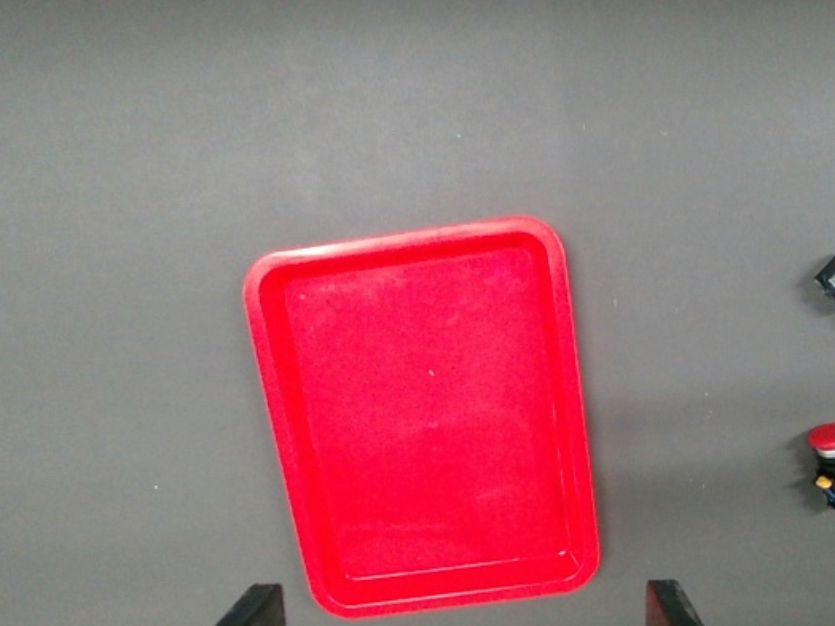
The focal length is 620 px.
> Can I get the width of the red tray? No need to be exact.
263 mm
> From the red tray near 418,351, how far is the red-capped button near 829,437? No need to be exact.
365 mm
